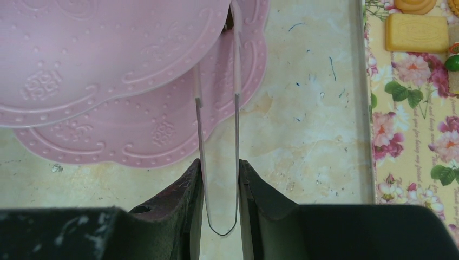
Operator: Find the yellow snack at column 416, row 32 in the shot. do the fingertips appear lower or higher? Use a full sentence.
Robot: In the shot, the fingertips appear lower than the yellow snack at column 416, row 32.
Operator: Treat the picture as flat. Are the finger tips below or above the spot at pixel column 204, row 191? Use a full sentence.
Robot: In the picture, the finger tips are above the spot at pixel column 204, row 191.
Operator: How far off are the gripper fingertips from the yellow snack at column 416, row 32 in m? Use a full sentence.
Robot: The Euclidean distance from the gripper fingertips to the yellow snack at column 416, row 32 is 0.227 m.
